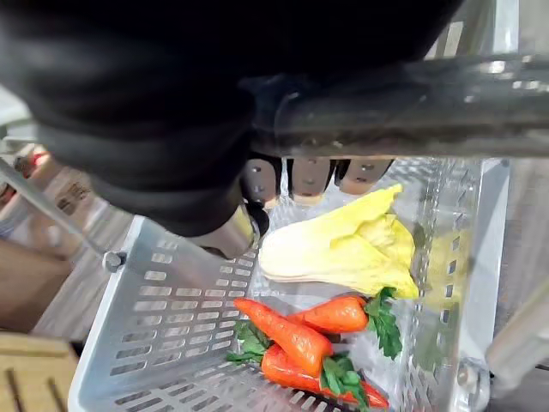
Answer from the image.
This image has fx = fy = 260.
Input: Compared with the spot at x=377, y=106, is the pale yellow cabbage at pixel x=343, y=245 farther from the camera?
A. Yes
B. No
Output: A
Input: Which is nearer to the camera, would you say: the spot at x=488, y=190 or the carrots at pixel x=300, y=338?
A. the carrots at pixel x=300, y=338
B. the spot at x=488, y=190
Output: B
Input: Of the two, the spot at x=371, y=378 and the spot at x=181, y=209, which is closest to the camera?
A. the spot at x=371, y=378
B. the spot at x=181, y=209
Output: B
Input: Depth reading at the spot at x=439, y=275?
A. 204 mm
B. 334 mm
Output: A
